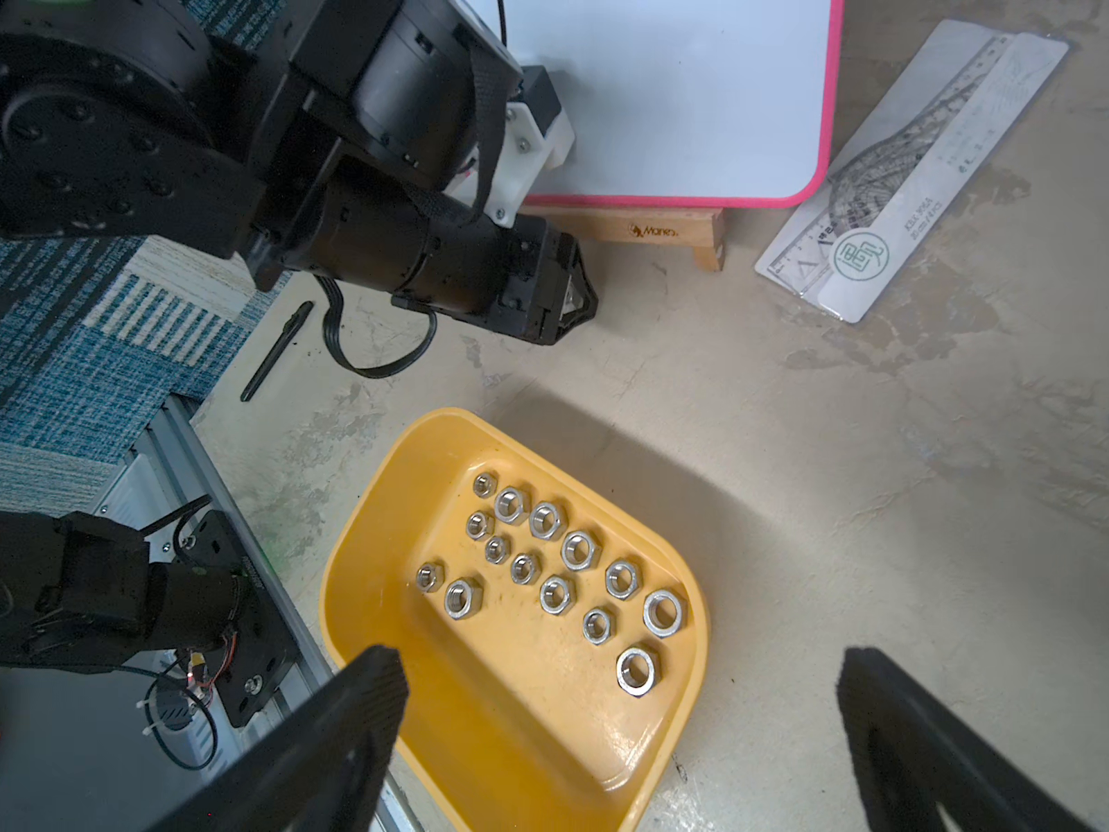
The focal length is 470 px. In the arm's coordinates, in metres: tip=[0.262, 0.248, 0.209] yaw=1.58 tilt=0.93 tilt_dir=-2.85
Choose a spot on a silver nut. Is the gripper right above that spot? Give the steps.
Silver nut: at (662, 608)
Where the gripper would land: (746, 652)
Gap right in the picture: about -0.048 m
Gap up in the picture: about 0.022 m
Picture right, in the arm's axes = (cos(yaw), sin(yaw)) = (cos(1.58), sin(1.58)) = (-0.009, 1.000)
Picture up, in the arm's axes = (-sin(yaw), cos(yaw)) = (-1.000, -0.009)
Move = gap right * picture right + gap up * picture up = -0.048 * (-0.009, 1.000) + 0.022 * (-1.000, -0.009) = (-0.022, -0.048) m
New position = tip + move = (0.262, 0.248) + (-0.022, -0.048) = (0.240, 0.200) m
Distance to move = sqrt((-0.022)^2 + (-0.048)^2) = 0.053 m
Lined up (within 0.02 m)? 0.053 >= 0.02, so no
